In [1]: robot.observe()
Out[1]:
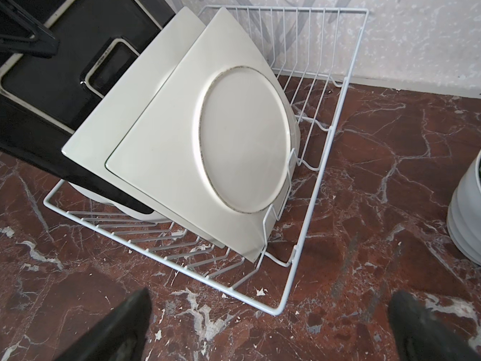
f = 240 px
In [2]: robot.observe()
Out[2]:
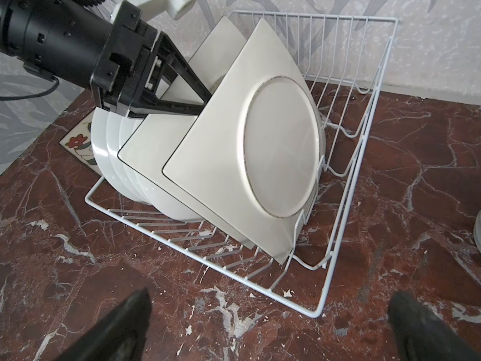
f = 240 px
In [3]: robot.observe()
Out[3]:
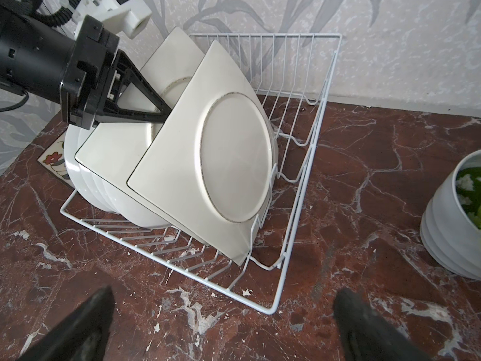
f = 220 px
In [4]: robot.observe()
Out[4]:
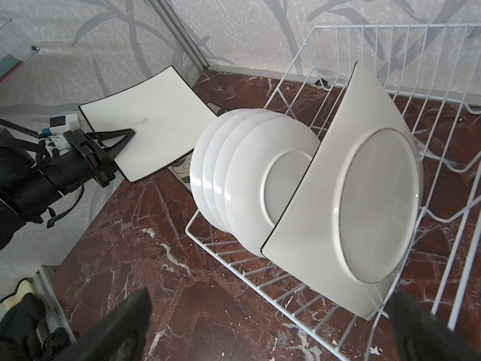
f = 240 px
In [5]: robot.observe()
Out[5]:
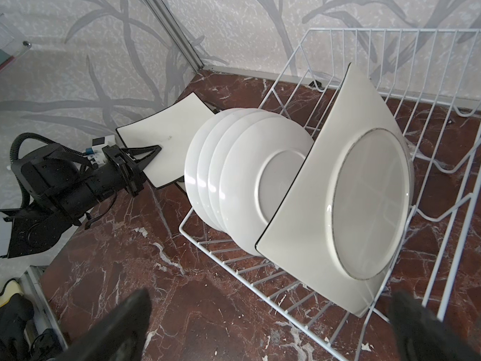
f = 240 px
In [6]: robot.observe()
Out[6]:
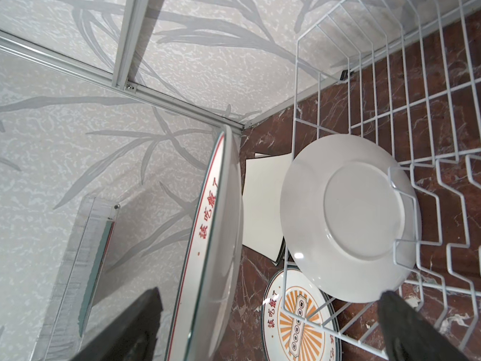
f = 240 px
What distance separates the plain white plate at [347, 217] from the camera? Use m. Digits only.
0.284
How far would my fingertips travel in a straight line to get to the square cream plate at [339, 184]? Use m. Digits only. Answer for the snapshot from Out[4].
0.148
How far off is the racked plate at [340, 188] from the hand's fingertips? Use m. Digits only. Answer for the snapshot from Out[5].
0.160
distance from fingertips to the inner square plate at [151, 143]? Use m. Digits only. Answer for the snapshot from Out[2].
0.185
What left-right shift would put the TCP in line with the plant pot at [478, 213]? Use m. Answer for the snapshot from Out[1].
0.211 right
